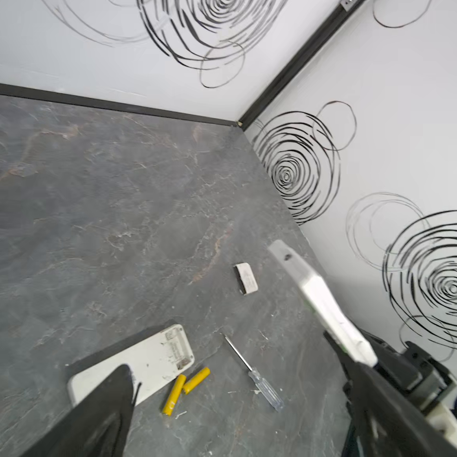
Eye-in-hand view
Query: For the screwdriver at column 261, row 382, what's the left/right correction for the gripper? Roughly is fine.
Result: 0.03 meters to the right
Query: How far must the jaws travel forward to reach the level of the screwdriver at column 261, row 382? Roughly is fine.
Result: 0.21 meters
